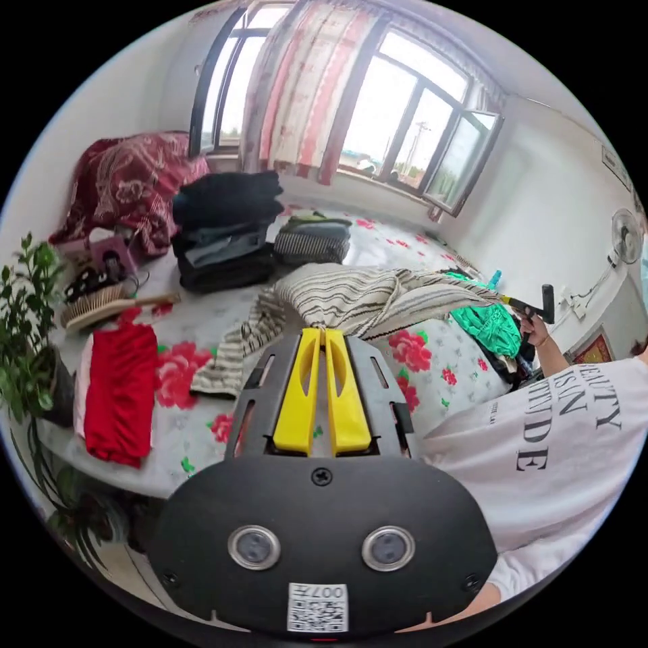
**Question:** So how far away from us is pixel 387,256 in this picture?
Options: 0.75 meters | 4.18 meters | 2.36 meters | 1.33 meters
**Answer:** 1.33 meters

**Question:** At what distance from the camera does pixel 447,208 appear?
Options: 6.21 meters | 3.28 meters | 1.73 meters | 0.92 meters
**Answer:** 1.73 meters

**Question:** the camera and pixel 358,229 more than 0.9 meters apart?
Options: No | Yes
**Answer:** Yes

**Question:** Checking: how far is pixel 225,196 from my camera right now?
Options: 0.25 meters | 0.53 meters | 0.36 meters
**Answer:** 0.53 meters

**Question:** Tell me if pixel 248,345 is beyond 0.29 meters from the camera.
Options: Yes | No
**Answer:** Yes

**Question:** Give me the range from the camera to pixel 182,228.
Options: 0.51 meters | 0.29 meters
**Answer:** 0.51 meters

